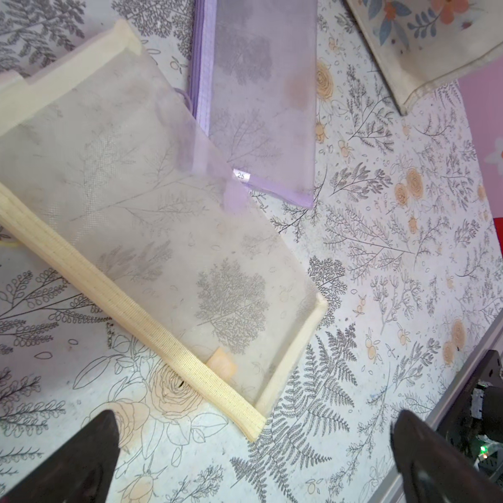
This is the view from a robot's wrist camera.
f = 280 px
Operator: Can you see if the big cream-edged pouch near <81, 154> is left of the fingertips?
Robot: yes
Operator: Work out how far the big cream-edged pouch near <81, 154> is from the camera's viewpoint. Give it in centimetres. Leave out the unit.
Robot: 15.9
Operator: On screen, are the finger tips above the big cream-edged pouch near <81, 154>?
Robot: no
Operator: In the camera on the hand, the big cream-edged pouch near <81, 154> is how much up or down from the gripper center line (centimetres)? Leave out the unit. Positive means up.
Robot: 6.7
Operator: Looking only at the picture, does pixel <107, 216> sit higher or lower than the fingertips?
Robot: higher
